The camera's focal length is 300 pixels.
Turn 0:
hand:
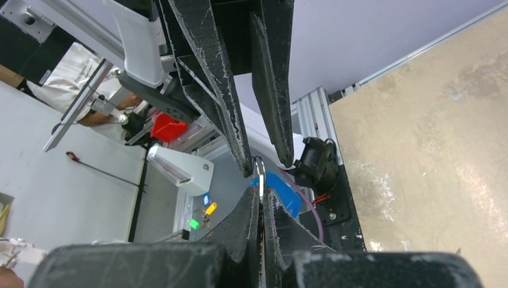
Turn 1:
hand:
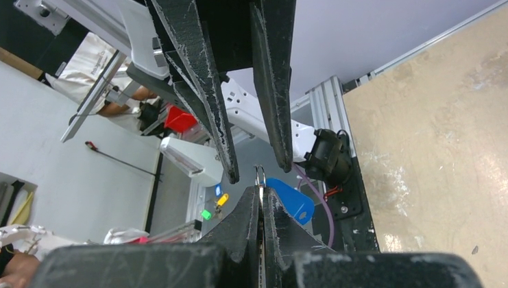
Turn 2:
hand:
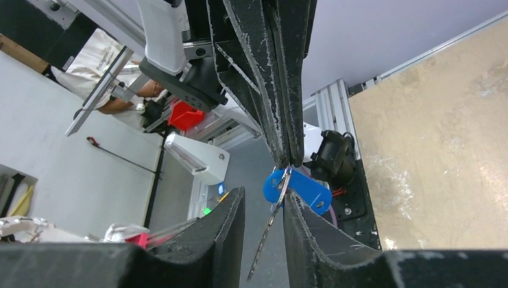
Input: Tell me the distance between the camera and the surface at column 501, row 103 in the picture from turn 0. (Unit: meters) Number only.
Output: 0.51
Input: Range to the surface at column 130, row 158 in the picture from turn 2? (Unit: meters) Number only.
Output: 2.91
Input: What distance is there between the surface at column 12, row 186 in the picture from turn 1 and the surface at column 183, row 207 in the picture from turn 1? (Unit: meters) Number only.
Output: 1.20
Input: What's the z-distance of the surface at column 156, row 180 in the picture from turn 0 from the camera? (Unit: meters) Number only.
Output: 2.92
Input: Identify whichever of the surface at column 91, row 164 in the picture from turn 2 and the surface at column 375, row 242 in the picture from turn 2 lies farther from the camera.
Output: surface at column 91, row 164 in the picture from turn 2
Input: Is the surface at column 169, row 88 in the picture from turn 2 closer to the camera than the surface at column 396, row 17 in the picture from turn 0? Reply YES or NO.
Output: YES
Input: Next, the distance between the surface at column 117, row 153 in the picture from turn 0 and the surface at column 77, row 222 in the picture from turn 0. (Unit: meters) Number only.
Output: 0.78
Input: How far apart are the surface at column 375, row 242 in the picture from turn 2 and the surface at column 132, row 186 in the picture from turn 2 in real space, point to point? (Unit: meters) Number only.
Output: 2.66
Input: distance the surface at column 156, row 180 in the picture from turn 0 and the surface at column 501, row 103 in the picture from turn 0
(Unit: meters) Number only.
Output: 2.81
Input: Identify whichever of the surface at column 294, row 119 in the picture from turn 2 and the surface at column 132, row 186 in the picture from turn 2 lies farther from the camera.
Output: surface at column 132, row 186 in the picture from turn 2
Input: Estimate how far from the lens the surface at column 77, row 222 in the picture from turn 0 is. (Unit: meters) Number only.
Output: 2.39
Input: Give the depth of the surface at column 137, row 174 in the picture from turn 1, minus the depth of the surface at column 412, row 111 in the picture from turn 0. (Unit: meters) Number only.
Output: 2.29
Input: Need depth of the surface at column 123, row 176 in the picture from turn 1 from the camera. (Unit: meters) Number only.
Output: 2.78
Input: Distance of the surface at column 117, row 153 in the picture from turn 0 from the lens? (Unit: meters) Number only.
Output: 2.96
